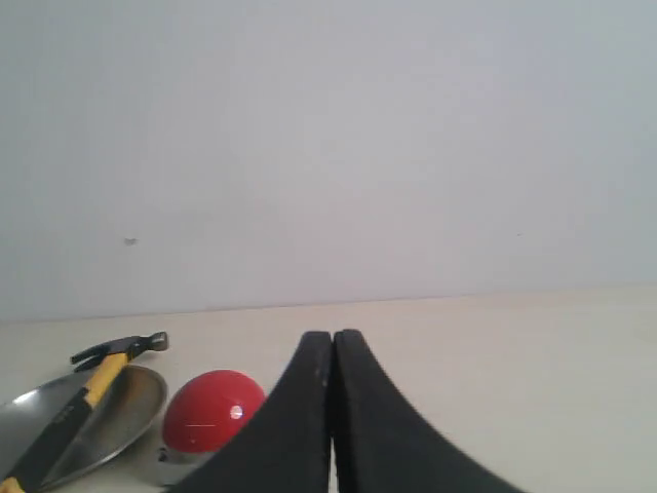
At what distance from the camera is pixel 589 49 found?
572mm

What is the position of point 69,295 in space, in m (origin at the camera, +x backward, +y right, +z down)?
(-0.814, -0.411, 0.111)

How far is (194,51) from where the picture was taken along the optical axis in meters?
0.645

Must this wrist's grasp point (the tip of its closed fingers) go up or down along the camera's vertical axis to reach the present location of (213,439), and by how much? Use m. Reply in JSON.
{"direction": "down", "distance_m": 0.139}

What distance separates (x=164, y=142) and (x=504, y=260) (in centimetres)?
48.6

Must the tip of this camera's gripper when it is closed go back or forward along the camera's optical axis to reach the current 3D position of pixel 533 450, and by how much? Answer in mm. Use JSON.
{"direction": "forward", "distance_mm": 298}

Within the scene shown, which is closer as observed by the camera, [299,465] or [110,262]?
[299,465]

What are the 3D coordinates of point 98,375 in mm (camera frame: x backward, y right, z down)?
(-547, -245, 161)

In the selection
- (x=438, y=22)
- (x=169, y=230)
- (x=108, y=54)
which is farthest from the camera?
(x=169, y=230)

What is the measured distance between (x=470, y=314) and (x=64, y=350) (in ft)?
1.844

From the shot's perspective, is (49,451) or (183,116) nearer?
(49,451)

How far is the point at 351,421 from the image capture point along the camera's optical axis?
0.080 m

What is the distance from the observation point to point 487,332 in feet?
1.969

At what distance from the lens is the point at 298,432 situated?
0.246 feet

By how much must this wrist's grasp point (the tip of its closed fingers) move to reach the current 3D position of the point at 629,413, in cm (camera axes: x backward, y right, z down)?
(-32.2, 26.1, 12.9)

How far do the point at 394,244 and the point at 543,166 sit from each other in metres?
0.210

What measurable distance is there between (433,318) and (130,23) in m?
0.538

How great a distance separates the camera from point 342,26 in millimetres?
603

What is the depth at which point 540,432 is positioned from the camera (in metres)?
0.436

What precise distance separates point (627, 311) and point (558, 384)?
0.582ft

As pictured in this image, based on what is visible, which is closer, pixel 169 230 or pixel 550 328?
pixel 550 328

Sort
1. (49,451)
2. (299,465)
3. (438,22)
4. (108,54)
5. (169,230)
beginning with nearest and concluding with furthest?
(299,465) < (49,451) < (438,22) < (108,54) < (169,230)

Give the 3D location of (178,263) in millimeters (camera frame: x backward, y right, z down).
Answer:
(-760, -223, 57)

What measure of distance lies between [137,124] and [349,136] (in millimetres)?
293

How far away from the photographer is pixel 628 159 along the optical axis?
60.7cm

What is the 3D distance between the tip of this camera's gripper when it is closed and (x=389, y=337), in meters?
0.515

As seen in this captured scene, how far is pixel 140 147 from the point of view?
0.706 metres
